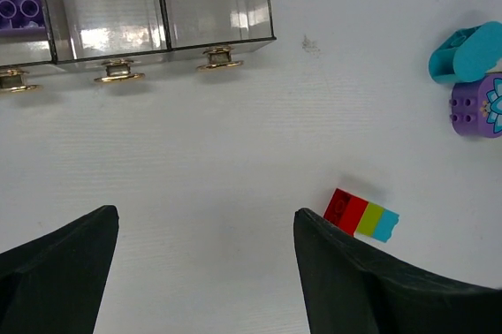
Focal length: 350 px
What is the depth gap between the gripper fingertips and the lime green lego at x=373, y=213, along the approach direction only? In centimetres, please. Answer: 10.1 centimetres or so.
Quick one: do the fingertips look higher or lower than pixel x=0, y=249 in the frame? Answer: In the frame, the fingertips appear higher than pixel x=0, y=249.
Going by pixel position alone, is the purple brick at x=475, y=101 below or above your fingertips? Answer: The purple brick at x=475, y=101 appears above the fingertips in the camera image.
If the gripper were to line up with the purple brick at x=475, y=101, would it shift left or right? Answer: My answer: right.
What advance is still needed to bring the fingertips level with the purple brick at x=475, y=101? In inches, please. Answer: 7.2 inches more.
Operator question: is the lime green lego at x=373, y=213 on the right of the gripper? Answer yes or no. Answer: Yes.
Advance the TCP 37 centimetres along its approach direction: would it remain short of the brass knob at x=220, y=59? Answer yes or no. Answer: No.
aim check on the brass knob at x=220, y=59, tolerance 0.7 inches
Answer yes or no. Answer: No.
